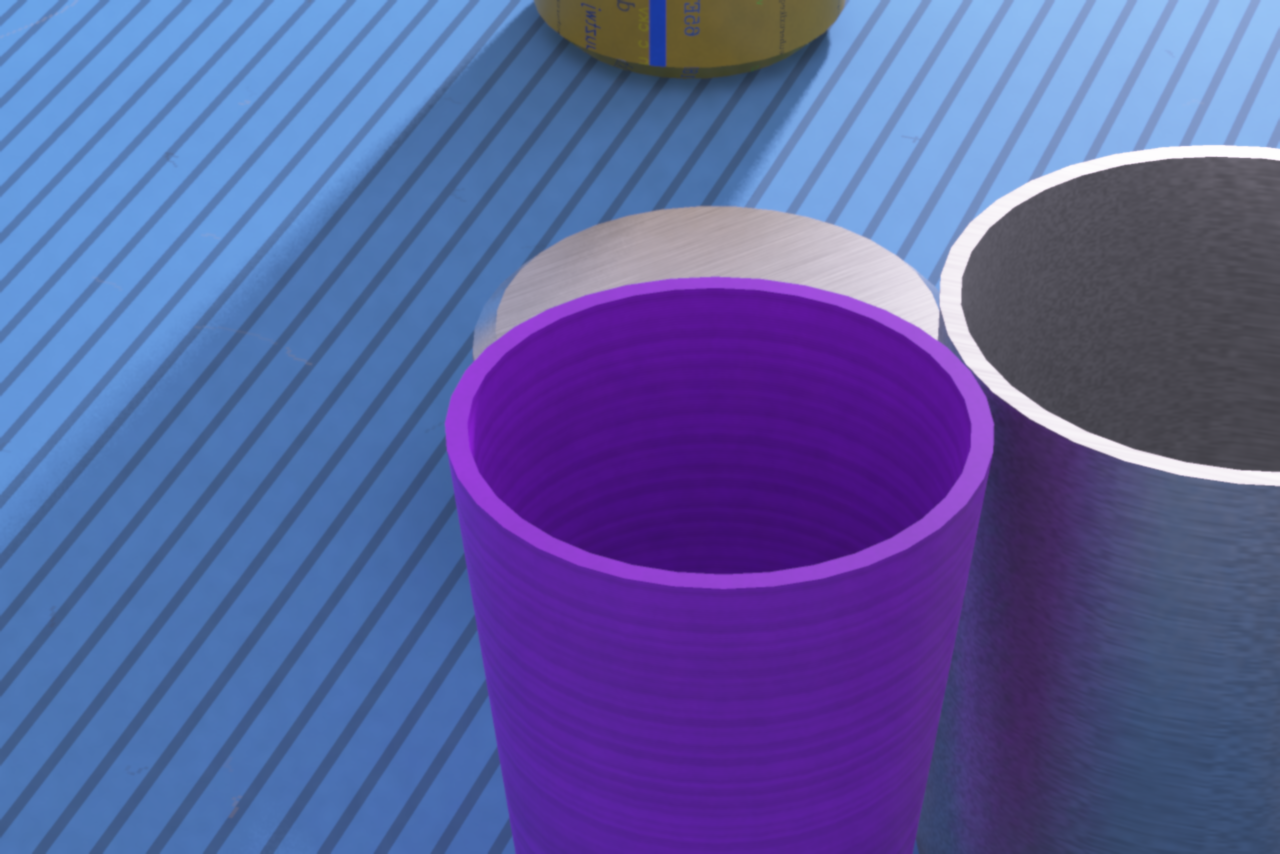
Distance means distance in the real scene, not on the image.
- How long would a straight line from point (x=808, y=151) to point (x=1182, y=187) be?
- roughly 0.197m
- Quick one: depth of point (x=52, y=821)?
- roughly 0.604m
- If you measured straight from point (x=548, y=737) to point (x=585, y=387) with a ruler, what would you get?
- roughly 0.056m
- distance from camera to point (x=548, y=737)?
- roughly 0.516m
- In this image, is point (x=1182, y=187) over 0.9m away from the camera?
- nope
